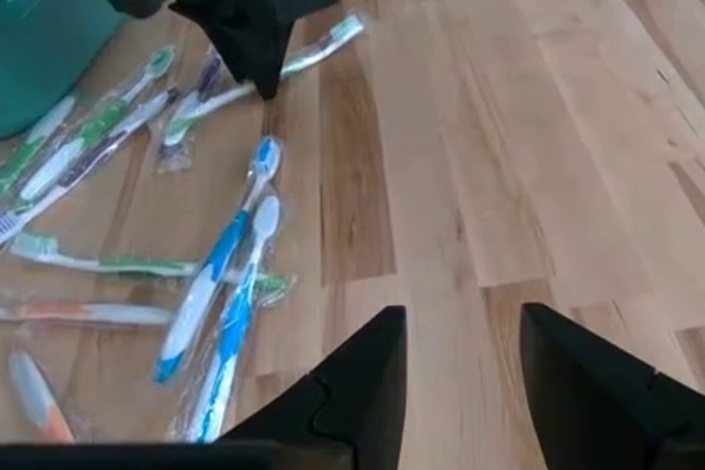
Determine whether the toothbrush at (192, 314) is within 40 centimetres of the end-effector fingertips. yes
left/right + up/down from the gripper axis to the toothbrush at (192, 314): 13.0 centimetres to the left; 8.6 centimetres down
